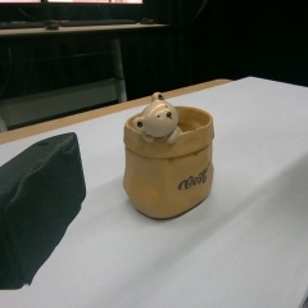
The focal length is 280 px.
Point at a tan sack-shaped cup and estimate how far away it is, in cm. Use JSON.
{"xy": [170, 162], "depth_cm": 22.0}
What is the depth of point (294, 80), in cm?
117.6
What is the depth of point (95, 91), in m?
1.838
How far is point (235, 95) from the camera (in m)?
0.590
